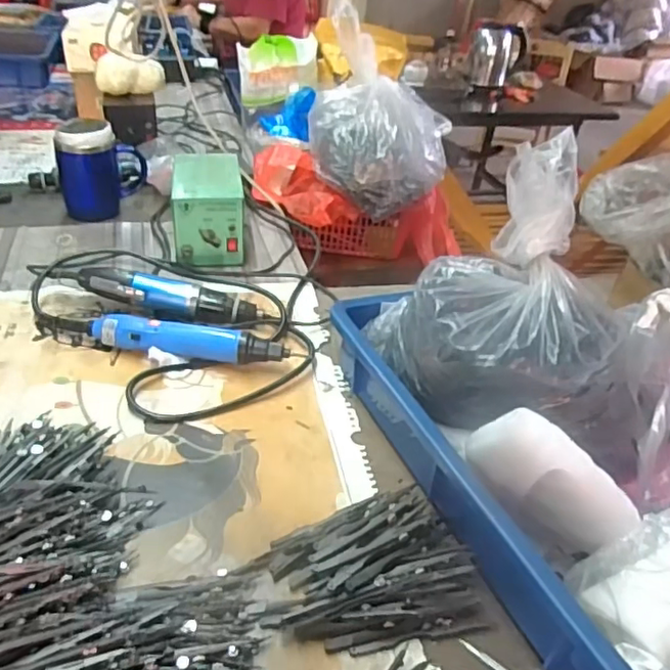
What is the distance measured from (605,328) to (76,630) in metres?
0.43

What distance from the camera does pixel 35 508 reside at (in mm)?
419

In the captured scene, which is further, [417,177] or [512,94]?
[512,94]

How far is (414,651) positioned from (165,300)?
1.417ft

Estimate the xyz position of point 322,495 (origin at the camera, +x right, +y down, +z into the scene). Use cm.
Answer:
(-1.1, 13.7, 51.5)

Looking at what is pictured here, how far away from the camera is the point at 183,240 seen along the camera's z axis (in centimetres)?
76.6

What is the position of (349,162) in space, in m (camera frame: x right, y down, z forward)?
(0.019, -0.258, 0.938)

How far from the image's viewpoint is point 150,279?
0.67m

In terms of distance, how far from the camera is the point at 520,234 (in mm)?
493

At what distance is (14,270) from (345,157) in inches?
19.54

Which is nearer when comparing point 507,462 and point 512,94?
point 507,462

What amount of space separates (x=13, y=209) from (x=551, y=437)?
81.5cm

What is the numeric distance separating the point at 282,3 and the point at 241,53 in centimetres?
96.4

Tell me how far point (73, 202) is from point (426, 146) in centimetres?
52.8

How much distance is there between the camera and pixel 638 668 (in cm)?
35.3

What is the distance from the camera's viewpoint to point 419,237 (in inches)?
41.28

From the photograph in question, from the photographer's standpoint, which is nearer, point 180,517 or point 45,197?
point 180,517

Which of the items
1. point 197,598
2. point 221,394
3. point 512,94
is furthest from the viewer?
point 512,94

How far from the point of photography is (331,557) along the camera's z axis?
17.11 inches

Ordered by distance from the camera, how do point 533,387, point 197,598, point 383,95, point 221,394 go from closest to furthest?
point 197,598 < point 533,387 < point 221,394 < point 383,95

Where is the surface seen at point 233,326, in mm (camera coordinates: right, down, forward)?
(-116, -9, 690)

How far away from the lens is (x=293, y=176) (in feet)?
3.17

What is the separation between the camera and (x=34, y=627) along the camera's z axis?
0.36 meters
